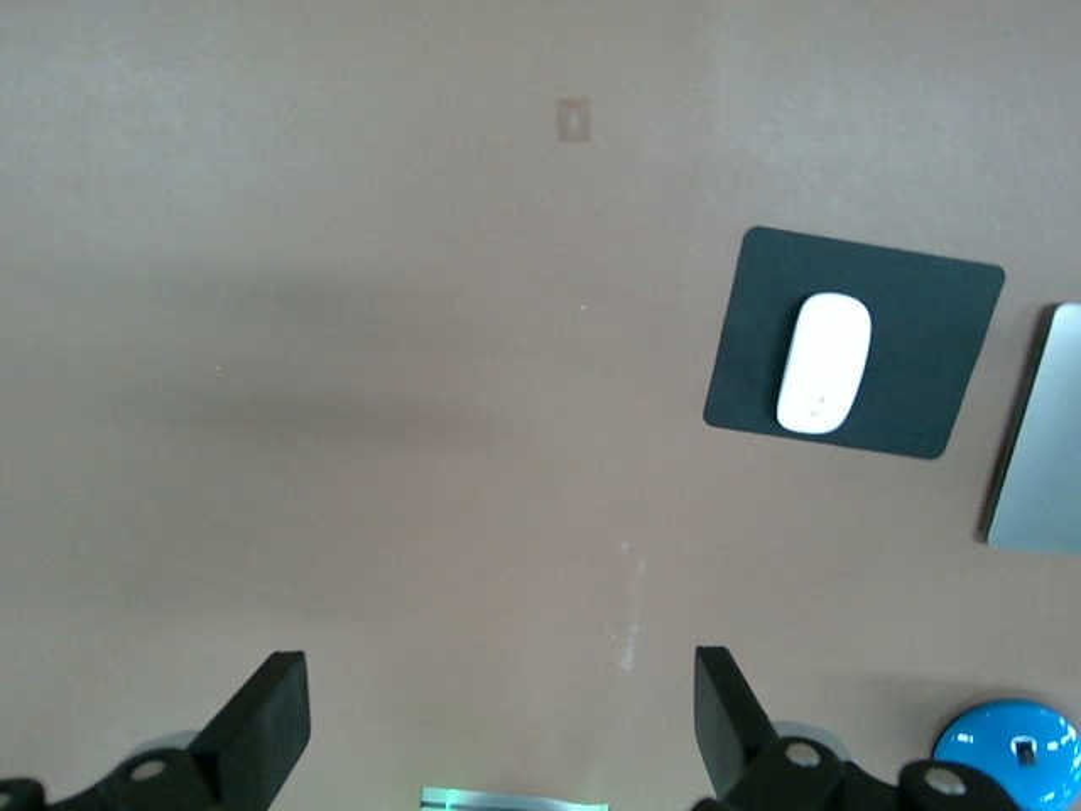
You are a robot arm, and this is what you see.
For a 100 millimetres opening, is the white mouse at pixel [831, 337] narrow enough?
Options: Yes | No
Yes
